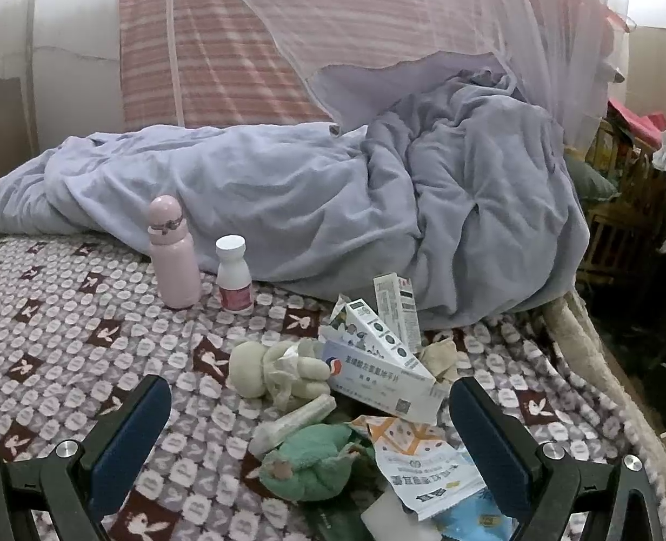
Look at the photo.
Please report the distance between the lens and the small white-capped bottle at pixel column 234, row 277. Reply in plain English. The small white-capped bottle at pixel column 234, row 277 sits about 44.0 cm away.
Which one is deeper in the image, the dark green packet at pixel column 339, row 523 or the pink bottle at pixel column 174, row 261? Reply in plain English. The pink bottle is the more distant one.
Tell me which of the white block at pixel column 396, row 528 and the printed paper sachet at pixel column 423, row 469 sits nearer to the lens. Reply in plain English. I'd say the white block.
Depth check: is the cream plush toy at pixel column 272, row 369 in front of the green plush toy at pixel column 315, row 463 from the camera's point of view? no
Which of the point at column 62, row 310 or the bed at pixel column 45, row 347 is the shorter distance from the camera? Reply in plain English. The nearer one is the bed at pixel column 45, row 347.
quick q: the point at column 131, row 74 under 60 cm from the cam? no
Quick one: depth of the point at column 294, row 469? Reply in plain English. Roughly 21.0 cm from the viewpoint.
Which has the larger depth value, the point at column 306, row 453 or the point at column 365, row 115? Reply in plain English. the point at column 365, row 115
